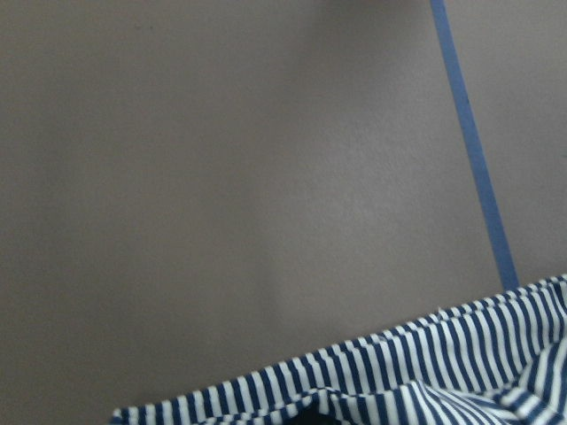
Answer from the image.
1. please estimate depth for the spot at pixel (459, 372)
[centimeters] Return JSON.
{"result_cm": 19}
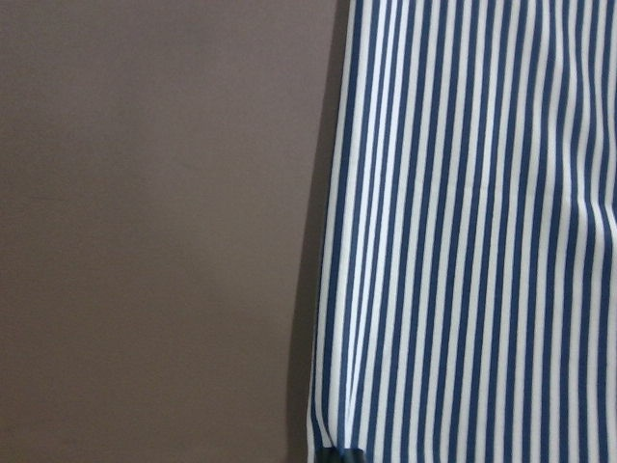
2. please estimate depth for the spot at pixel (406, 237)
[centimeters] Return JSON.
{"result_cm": 17}
